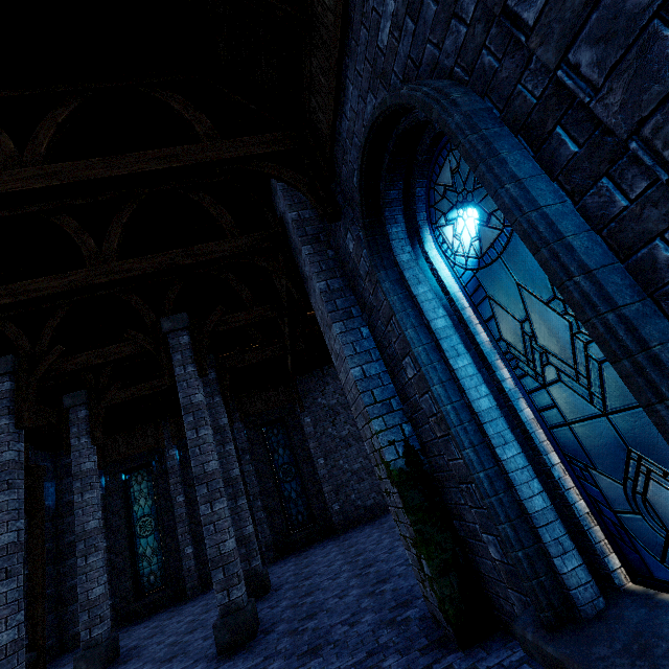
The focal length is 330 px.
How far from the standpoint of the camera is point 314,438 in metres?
15.4

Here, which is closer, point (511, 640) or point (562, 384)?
point (562, 384)

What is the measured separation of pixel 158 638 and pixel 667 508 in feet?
39.1

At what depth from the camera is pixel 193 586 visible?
12.7 metres

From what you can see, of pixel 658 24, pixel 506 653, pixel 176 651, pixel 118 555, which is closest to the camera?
pixel 658 24

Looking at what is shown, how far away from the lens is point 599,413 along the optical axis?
7.55ft

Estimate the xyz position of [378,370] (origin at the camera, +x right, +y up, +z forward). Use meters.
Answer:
(0.65, -0.53, 4.90)

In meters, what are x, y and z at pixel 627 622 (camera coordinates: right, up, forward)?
(1.89, -1.85, 2.15)

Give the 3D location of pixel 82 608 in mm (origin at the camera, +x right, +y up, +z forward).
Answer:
(-6427, -6985, 8516)

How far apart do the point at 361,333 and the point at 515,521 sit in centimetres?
307

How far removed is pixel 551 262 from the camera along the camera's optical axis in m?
1.58

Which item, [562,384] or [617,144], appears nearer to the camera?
[617,144]

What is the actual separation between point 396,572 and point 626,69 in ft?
26.5

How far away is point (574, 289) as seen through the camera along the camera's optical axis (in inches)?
59.7

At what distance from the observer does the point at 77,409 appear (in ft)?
34.5

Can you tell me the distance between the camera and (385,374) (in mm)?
4883

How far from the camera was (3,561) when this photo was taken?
640cm

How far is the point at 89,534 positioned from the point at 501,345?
11.6 metres

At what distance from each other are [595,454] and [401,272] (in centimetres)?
220

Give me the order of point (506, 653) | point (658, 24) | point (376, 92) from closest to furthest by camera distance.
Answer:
point (658, 24) < point (376, 92) < point (506, 653)

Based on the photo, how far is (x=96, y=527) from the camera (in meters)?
9.39

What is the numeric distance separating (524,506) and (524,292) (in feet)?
5.53
